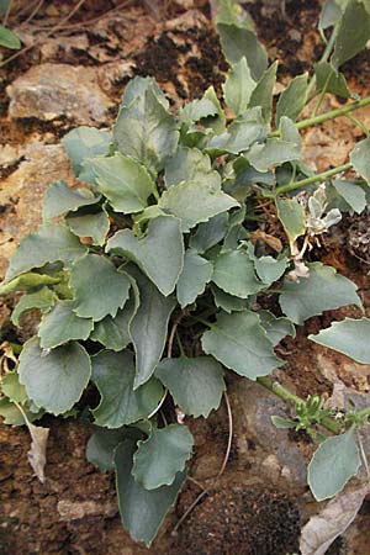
[INFO] max dimension of the stone @ <58, 95> (centimeters): 8.7
[INFO] depth to the thin green stem @ <296, 401> (centimeters): 74.6
[INFO] required jaw opening for the gray-green leaf @ <141, 498> (centimeters): 4.9
[INFO] the plant stem @ <308, 180> est. width (centimeters): 0.5
[INFO] the thin green stem @ <296, 401> width (real) (centimeters): 0.6
[INFO] the stone @ <58, 95> physical width (centimeters): 4.4
[INFO] the gray-green leaf @ <141, 498> camera depth (centimeters): 73.9
